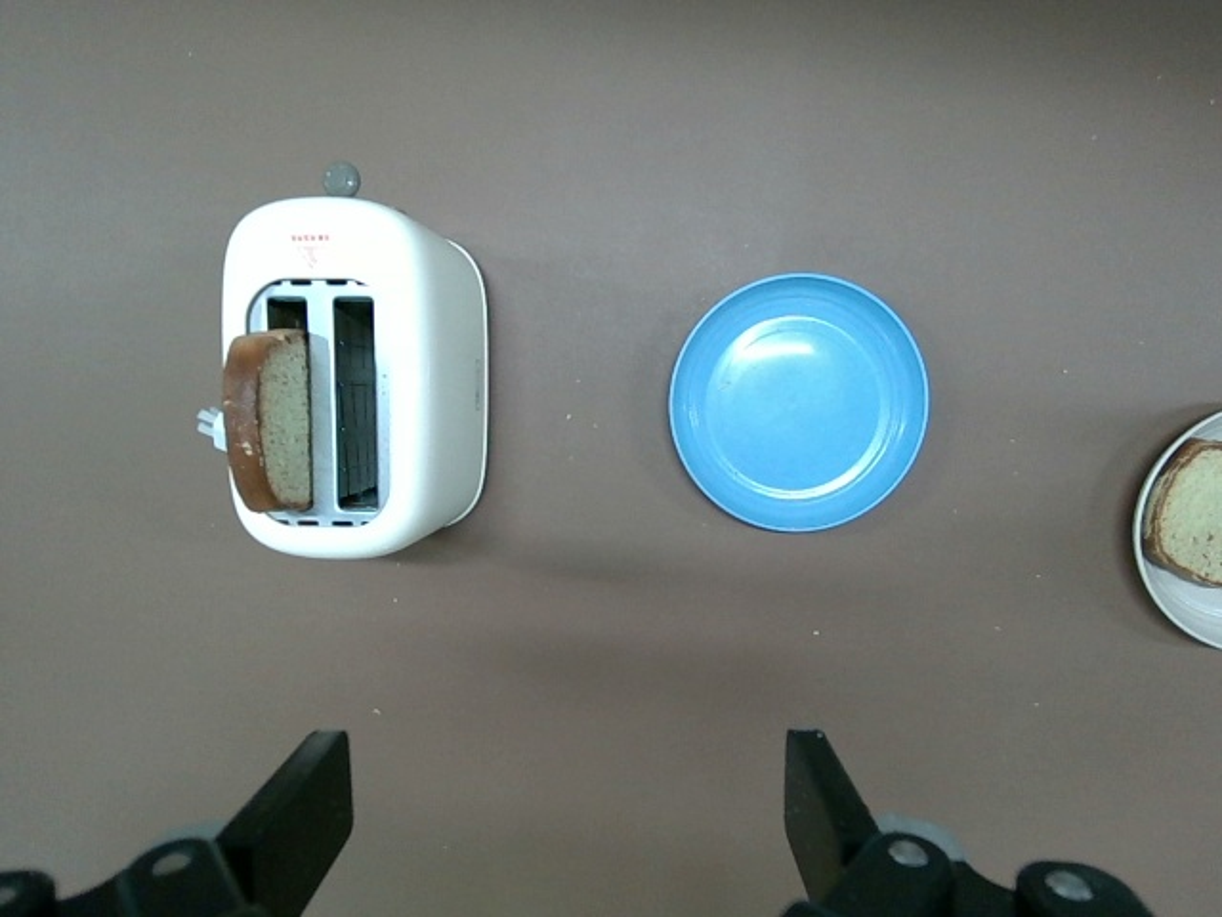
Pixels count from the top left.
What sign is the toaster's horizontal offset from centre if leftward counts as positive, positive or negative?
Answer:
Positive.
Suppose the robot wants the blue plate at pixel (799,383) dead centre in its view. Should it rotate the camera left or right?
Answer:
Right.
